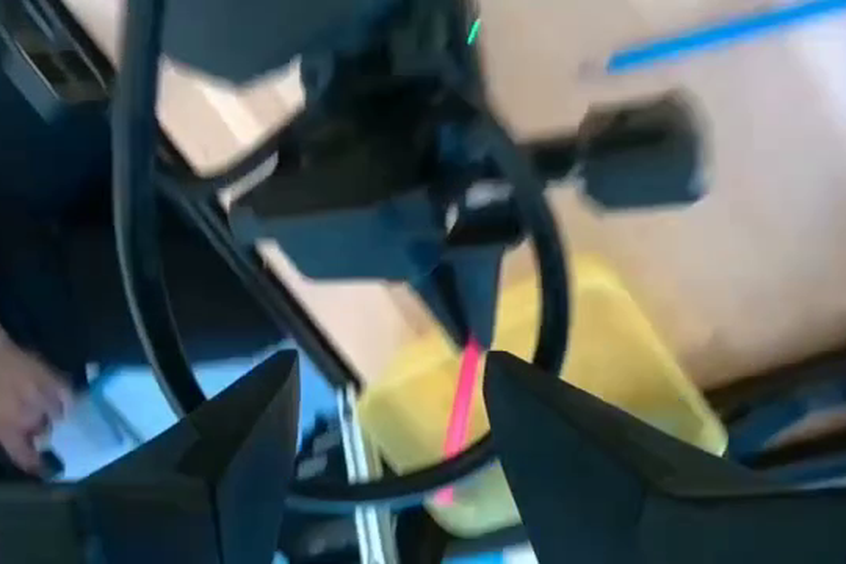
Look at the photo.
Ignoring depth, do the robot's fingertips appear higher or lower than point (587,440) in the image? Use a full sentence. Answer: In the image, the robot's fingertips appear higher than point (587,440).
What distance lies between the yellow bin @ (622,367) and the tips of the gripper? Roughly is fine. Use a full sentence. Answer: The gap from the gripper tips to the yellow bin @ (622,367) is around 28 centimetres.
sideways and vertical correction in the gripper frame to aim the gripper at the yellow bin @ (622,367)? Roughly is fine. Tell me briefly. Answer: Go 17 centimetres to the right and 12 centimetres down.
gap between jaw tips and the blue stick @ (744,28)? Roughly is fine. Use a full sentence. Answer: The gap between the jaw tips and the blue stick @ (744,28) is about 26 centimetres.
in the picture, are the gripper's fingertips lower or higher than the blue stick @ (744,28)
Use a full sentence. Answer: The gripper's fingertips are lower in the picture.
